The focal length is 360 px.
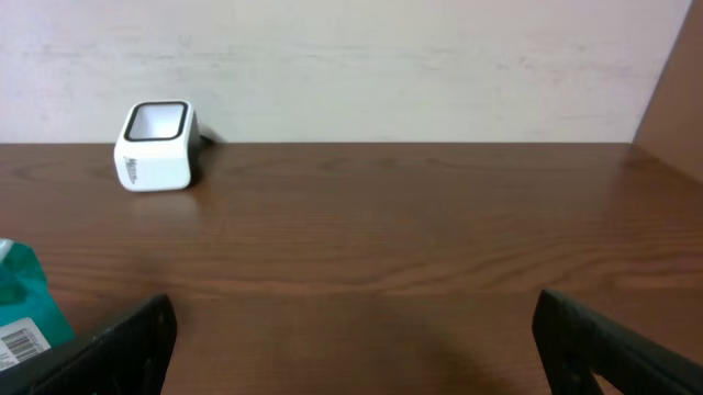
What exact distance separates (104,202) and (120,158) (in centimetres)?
5.9

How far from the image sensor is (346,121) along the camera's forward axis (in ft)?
1.936

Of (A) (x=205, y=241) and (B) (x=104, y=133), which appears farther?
(B) (x=104, y=133)

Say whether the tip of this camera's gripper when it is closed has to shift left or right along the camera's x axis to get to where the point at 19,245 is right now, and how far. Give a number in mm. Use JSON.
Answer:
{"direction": "left", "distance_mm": 162}

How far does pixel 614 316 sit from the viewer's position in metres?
0.299

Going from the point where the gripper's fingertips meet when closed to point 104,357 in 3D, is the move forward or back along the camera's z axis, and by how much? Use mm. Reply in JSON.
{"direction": "back", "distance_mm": 26}

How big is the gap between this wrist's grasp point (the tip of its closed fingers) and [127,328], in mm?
51

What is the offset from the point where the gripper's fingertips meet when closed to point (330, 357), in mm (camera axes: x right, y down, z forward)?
(-13, 85, 168)

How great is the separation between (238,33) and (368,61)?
0.639ft

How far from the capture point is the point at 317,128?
595mm

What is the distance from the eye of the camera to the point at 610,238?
392 mm

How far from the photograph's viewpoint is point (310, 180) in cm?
49.5

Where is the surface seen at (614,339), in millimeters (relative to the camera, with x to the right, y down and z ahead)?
(52, 28, 69)

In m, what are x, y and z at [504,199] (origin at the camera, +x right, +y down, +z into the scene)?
(0.202, 0.004, 0.459)

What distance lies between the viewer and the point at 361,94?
22.37 inches

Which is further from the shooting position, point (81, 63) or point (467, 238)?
point (81, 63)

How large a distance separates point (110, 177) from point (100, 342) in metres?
0.512

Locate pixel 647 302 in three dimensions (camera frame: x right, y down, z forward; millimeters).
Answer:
(266, 95, 313)

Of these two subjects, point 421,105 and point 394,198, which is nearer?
point 394,198

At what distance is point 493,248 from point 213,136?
46.5 cm

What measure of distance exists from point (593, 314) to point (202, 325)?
281 mm

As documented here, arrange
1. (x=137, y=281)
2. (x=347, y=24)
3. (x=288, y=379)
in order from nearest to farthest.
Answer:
(x=288, y=379)
(x=137, y=281)
(x=347, y=24)

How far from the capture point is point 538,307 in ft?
0.311

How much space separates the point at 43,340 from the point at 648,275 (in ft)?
1.572

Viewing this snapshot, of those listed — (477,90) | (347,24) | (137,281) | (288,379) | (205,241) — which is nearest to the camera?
(288,379)

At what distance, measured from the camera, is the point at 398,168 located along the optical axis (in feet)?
1.732

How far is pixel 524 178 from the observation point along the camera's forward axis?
50.7 cm
